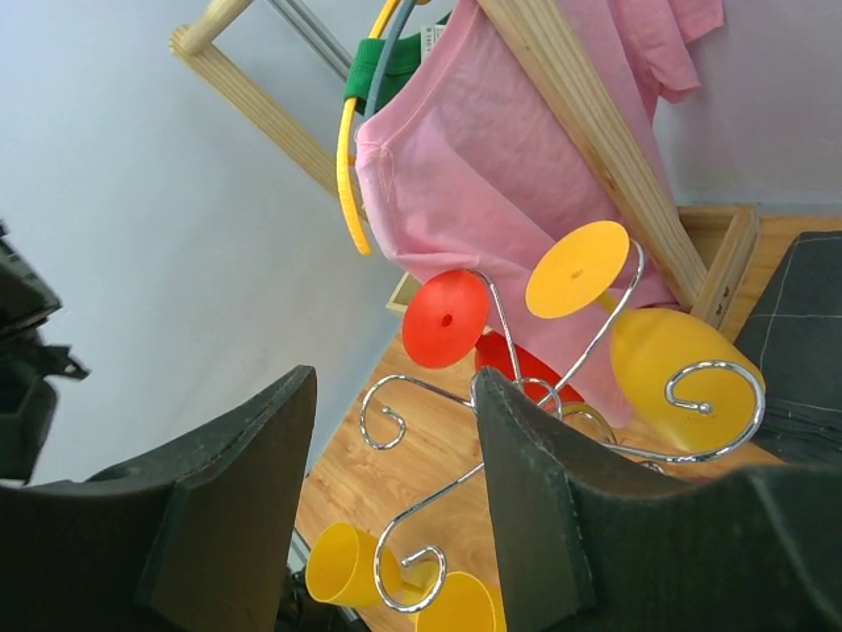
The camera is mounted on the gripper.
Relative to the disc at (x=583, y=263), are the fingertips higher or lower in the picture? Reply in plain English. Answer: In the picture, the fingertips appear lower than the disc at (x=583, y=263).
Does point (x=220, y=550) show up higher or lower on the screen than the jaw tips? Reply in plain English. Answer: In the 2D image, point (x=220, y=550) appears lower than the jaw tips.
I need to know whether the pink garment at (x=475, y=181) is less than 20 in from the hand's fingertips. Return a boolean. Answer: True
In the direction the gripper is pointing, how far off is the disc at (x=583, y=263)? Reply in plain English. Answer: The disc at (x=583, y=263) lies ahead of the gripper tips, along the gripper axis, by 5.8 in.
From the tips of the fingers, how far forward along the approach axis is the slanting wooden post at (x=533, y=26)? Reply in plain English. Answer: In the pointing direction, the distance still to close between the jaws and the slanting wooden post at (x=533, y=26) is 12.2 in.
